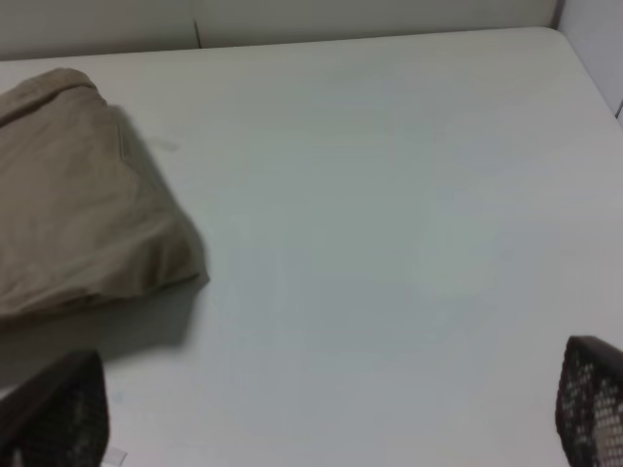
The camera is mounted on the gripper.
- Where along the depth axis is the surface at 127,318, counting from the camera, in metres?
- 0.447 metres
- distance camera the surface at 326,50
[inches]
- 26.5 inches
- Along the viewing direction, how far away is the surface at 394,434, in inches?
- 15.1 inches
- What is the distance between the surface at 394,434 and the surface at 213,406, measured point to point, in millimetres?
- 121 millimetres
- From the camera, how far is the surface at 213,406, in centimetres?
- 40.0 centimetres
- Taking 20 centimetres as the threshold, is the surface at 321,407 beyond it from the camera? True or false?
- True
